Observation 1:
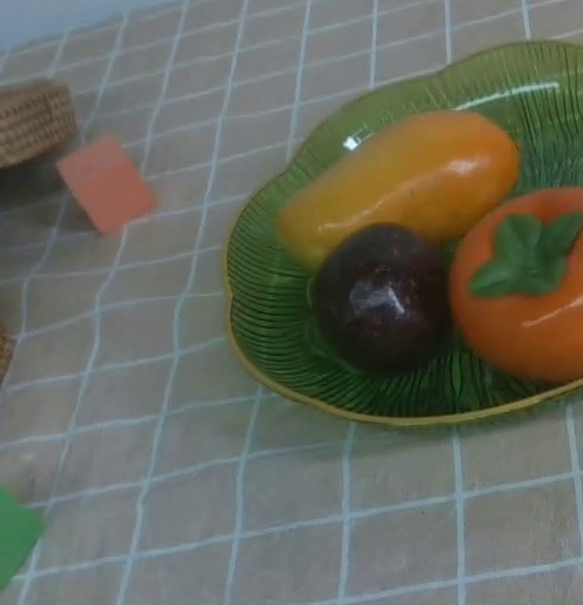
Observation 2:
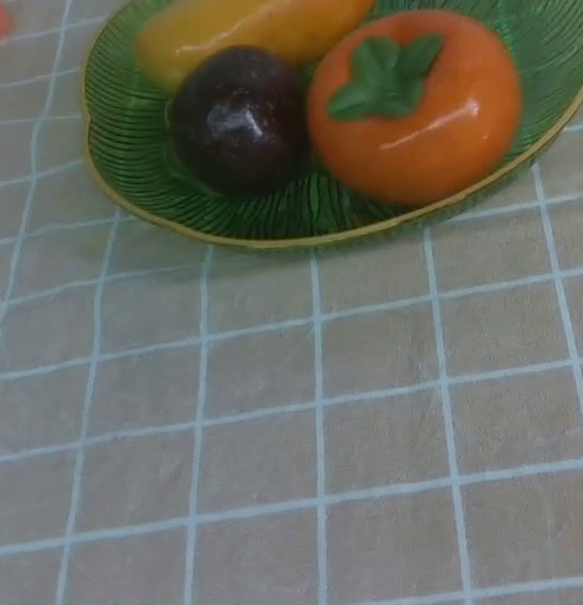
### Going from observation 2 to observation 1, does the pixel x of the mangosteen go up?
yes

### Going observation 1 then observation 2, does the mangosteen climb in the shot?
yes

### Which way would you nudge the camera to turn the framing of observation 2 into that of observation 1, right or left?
left

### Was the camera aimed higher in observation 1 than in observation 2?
yes

